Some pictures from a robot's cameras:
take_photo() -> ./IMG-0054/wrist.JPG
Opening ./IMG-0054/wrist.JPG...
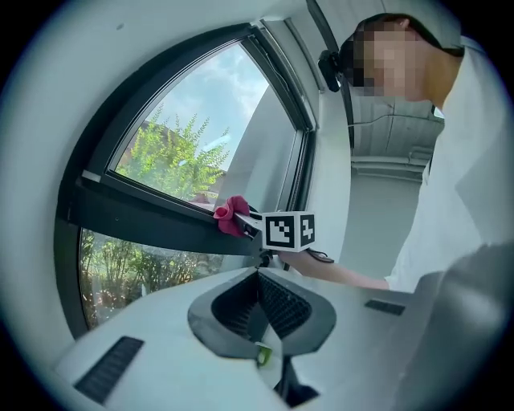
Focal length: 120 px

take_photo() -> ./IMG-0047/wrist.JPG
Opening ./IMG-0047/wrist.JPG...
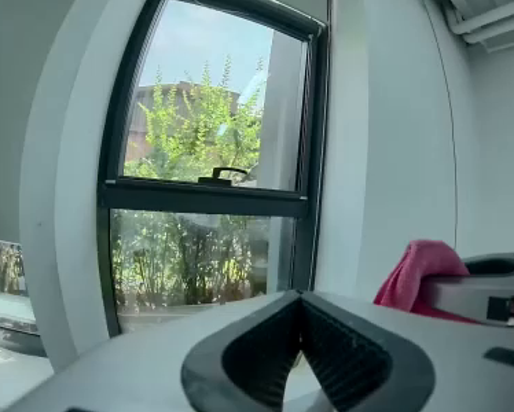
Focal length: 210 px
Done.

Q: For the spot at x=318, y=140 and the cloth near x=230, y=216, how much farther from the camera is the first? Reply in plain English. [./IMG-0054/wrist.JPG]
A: The depth of the spot at x=318, y=140 minus the depth of the cloth near x=230, y=216 comes out to 16.9 inches.
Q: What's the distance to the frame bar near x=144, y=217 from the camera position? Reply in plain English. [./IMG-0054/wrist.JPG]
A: The frame bar near x=144, y=217 lies at roughly 6.5 inches from the camera.
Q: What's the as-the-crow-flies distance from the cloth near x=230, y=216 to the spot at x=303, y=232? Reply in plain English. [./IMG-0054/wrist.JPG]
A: The estimated distance from the spot at x=303, y=232 to the cloth near x=230, y=216 is 6.7 inches.
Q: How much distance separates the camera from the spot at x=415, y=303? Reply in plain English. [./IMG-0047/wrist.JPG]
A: The spot at x=415, y=303 has a depth from the camera of 5.2 inches.
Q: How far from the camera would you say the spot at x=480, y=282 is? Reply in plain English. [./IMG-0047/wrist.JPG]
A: The camera sees the spot at x=480, y=282 at a depth of 3.7 inches.
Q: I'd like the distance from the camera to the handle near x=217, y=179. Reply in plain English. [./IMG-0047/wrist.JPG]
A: The photo places the handle near x=217, y=179 at a depth of 29.3 inches.
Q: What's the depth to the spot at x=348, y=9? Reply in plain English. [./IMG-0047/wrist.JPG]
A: The spot at x=348, y=9 lies at roughly 23.5 inches from the camera.
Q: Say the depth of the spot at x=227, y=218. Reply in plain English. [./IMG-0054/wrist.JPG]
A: The distance from the camera to the spot at x=227, y=218 is 11.1 inches.
